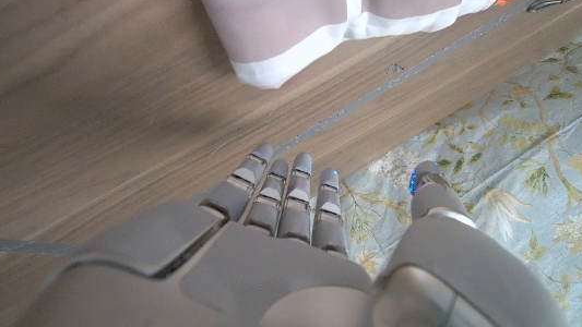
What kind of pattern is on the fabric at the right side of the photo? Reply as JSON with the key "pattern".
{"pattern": "floral"}
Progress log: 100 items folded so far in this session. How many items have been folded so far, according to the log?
100 items
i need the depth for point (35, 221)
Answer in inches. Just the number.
9.1
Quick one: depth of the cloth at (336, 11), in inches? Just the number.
6.4
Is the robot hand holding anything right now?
No, it looks empty.
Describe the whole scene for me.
A grey robotic hand with jointed fingers reaches over a wooden surface. Patterned fabric covers the right side, and a pale, see-through item with white edges lies at the top. A thin grey line runs diagonally across the wood.
